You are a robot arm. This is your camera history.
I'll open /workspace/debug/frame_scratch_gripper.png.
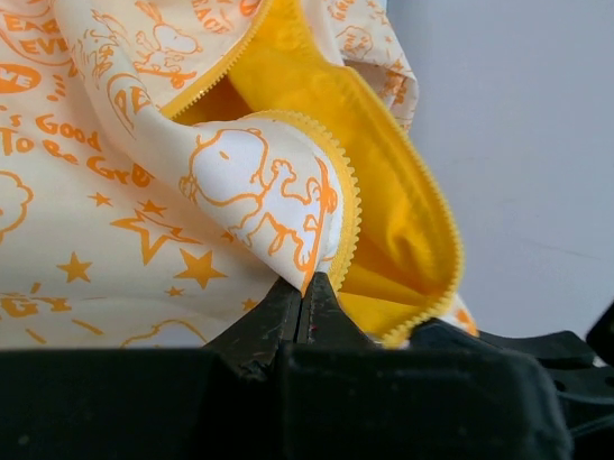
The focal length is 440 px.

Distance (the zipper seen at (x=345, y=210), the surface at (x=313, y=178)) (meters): 0.018
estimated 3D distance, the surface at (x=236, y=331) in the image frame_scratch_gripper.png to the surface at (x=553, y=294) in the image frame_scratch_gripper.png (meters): 0.602
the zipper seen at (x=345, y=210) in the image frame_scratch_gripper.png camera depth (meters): 0.156
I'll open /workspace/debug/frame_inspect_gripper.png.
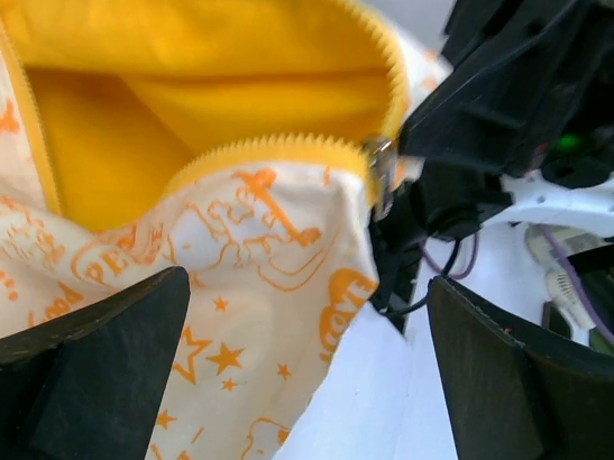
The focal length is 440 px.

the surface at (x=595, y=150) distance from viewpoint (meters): 0.300
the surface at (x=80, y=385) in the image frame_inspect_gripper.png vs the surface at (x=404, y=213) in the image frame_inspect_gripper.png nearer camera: surface at (x=80, y=385) in the image frame_inspect_gripper.png
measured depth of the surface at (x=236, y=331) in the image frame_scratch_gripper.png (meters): 0.092
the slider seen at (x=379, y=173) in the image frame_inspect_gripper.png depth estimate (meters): 0.163
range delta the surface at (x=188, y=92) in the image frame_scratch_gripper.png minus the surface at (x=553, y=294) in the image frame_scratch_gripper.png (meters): -0.307
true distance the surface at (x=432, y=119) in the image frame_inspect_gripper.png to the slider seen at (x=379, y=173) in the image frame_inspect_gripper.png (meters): 0.034
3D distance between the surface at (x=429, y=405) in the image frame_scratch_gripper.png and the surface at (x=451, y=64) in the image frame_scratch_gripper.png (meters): 0.771
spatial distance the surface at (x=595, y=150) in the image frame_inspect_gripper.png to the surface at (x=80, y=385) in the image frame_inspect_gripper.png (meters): 0.338
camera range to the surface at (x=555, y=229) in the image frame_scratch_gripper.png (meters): 0.588
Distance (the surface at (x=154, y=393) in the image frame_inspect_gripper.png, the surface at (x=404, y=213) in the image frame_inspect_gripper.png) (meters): 0.366
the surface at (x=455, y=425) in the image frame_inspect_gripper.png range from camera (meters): 0.116
